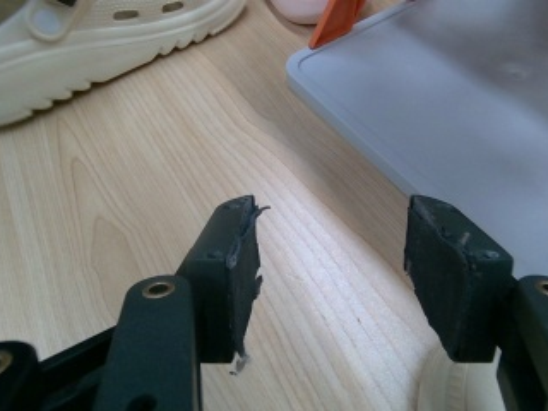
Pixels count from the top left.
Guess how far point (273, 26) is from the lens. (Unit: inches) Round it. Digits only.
13
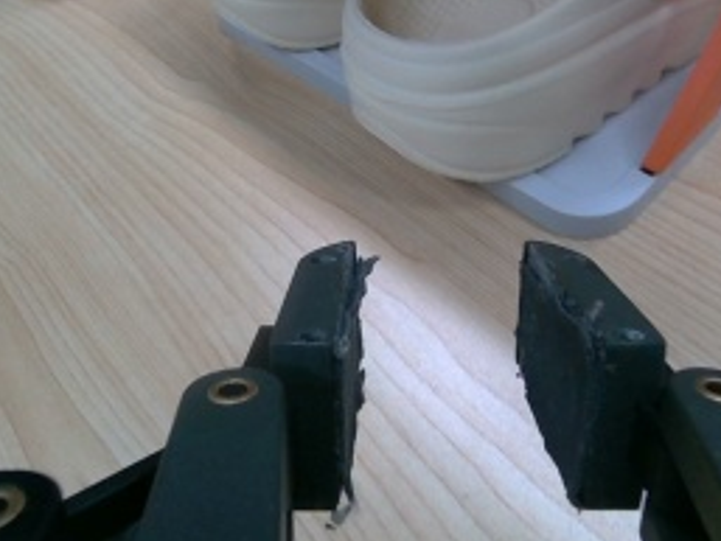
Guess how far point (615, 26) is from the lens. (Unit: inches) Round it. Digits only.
7
